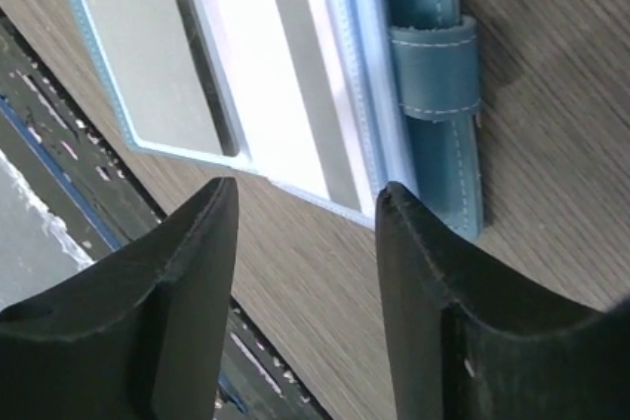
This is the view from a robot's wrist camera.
**Question:** please estimate depth for the card holder seen at x=426, y=31
**Answer:** 5.4 inches

**Question:** Tell me if the tool tip is pointed at the card holder seen at x=426, y=31 with no more than 1 inch of miss.
**Answer:** no

